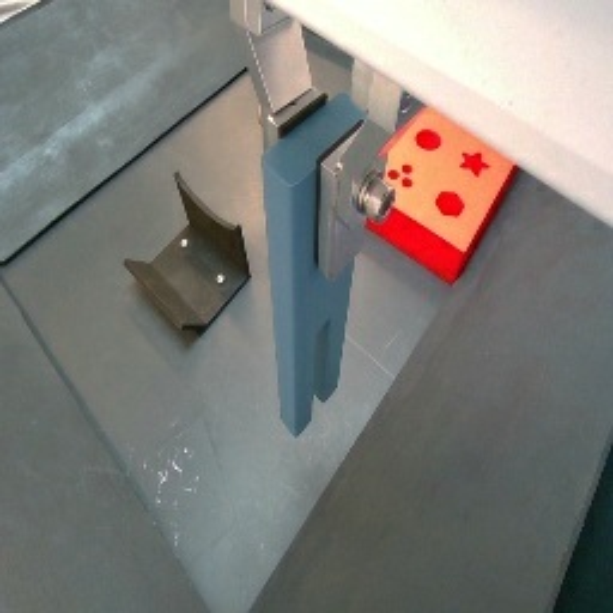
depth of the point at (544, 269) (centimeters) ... 36
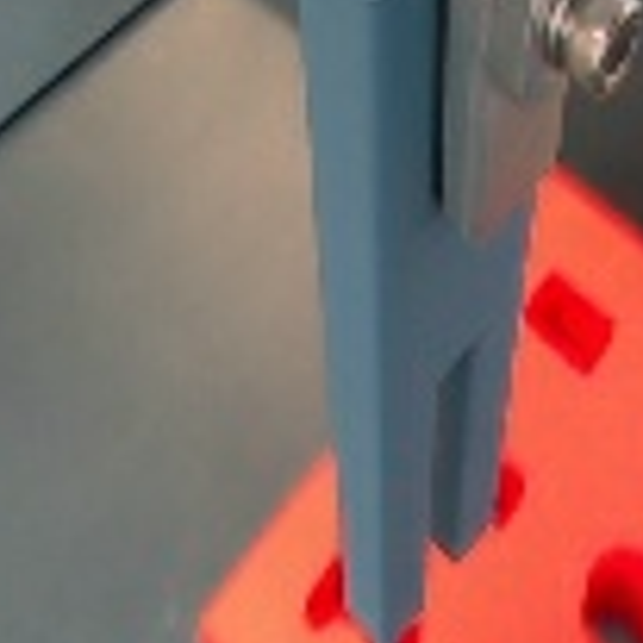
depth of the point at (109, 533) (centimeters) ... 45
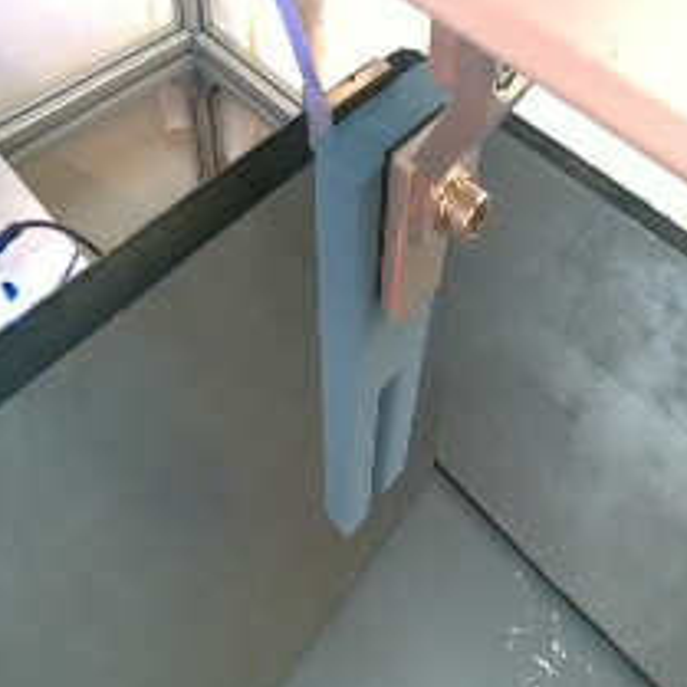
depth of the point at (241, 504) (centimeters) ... 32
